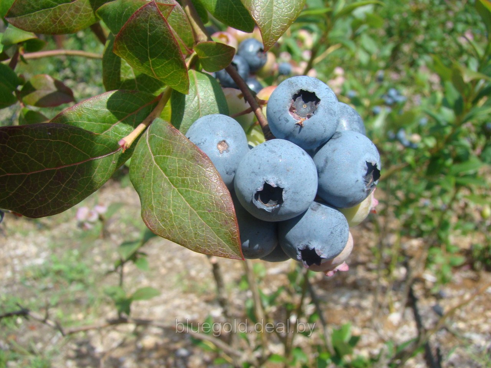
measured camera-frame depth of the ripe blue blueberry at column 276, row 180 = 93 mm
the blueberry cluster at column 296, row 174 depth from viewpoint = 93 mm
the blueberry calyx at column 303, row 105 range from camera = 100 mm
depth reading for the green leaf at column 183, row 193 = 88 mm
